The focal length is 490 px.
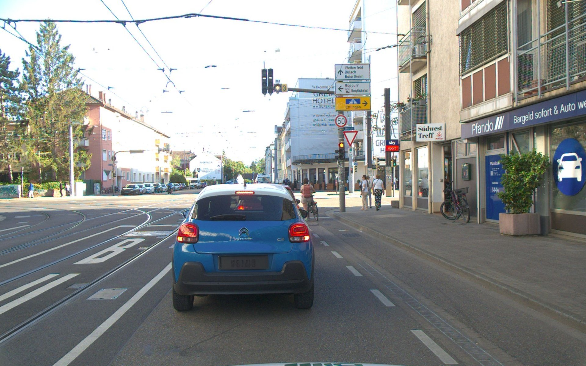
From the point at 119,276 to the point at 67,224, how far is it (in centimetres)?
1153

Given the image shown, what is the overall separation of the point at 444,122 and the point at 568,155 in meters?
6.93

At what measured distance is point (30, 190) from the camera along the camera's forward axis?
5671 centimetres

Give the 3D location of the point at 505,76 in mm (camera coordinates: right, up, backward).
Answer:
(5163, 2457, -12223)

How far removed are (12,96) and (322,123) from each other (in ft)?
133

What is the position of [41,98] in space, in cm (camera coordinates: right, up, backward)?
(-3142, 947, -6041)

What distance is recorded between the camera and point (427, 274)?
8.10 m

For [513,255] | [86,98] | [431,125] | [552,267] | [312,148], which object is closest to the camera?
[552,267]

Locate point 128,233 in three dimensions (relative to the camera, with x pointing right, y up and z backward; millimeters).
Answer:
(-5076, -1531, -14761)

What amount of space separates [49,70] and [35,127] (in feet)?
22.6

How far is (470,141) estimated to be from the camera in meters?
14.8

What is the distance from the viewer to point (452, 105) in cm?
1697

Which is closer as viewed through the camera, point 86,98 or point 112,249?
point 112,249

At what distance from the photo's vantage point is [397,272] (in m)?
8.48

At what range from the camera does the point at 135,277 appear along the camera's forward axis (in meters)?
7.98

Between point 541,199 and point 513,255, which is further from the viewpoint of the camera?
point 541,199

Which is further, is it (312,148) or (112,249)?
(312,148)

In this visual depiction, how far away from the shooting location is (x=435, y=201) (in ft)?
62.1

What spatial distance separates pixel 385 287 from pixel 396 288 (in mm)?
173

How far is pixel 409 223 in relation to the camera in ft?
50.7

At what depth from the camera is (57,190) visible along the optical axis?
2281 inches

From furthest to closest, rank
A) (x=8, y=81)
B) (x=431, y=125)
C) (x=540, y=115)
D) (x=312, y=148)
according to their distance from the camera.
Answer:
(x=312, y=148) > (x=8, y=81) > (x=431, y=125) > (x=540, y=115)

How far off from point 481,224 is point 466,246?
455 cm
